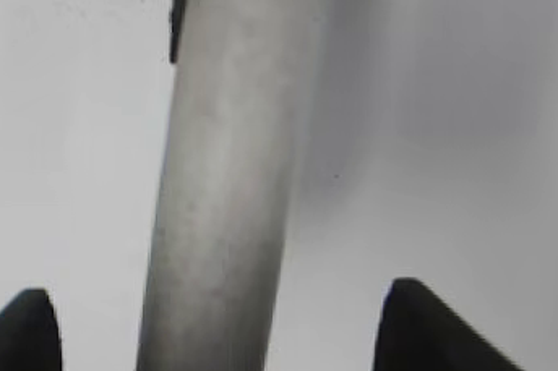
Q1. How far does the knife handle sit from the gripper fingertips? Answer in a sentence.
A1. From the end effector fingertips to the knife handle it is 1.2 inches.

